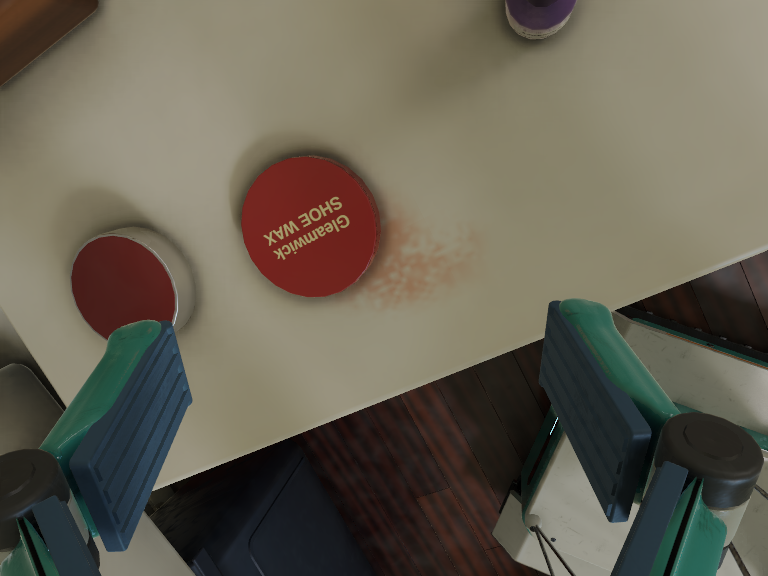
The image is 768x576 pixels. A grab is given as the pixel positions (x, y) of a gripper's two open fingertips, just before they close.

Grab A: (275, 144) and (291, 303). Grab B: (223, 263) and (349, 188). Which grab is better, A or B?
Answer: A

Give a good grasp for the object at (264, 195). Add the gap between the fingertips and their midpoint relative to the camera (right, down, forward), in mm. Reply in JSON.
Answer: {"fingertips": [[268, 145], [356, 303]], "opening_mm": 90, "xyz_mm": [-35, -31, 281]}

